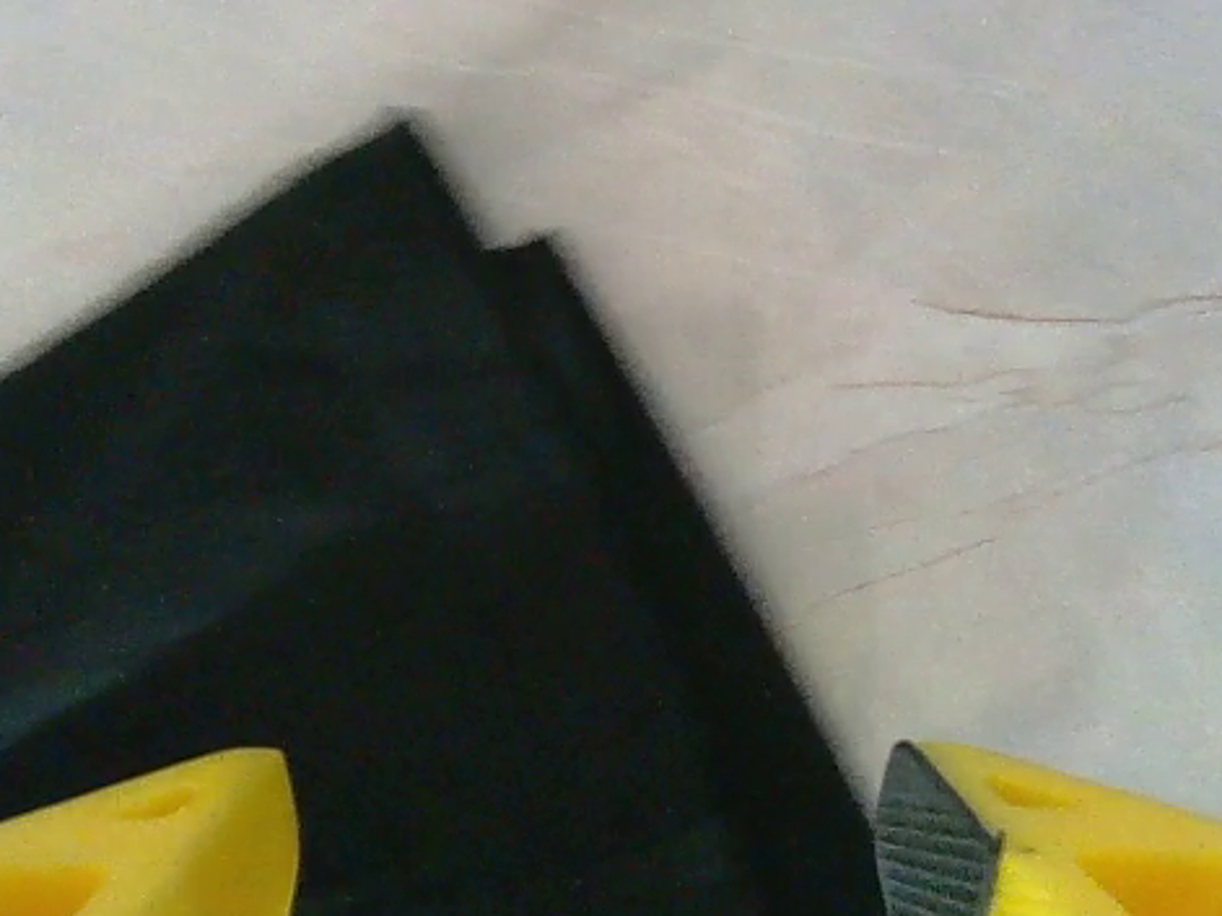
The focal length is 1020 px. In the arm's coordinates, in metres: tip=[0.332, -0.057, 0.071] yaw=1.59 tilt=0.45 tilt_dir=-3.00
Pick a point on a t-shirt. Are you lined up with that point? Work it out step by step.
T-shirt: pixel (273, 569)
Where the gripper would land: (610, 647)
Error right in the image ≈ -0.052 m
Error up in the image ≈ 0.011 m
Image right, in the arm's axes = (cos(yaw), sin(yaw)) = (cos(1.59), sin(1.59)) = (-0.019, 1.000)
Image up, in the arm's axes = (-sin(yaw), cos(yaw)) = (-1.000, -0.019)
Move = error right × image right + error up × image up = -0.052 × (-0.019, 1.000) + 0.011 × (-1.000, -0.019) = (-0.010, -0.052) m
Goal = tip + move = (0.332, -0.057) + (-0.010, -0.052) = (0.322, -0.109) m
Length of the move = √((-0.010)² + (-0.052)²) = 0.053 m
Lined up (within 0.02 m)? 0.053 ≥ 0.02, so no
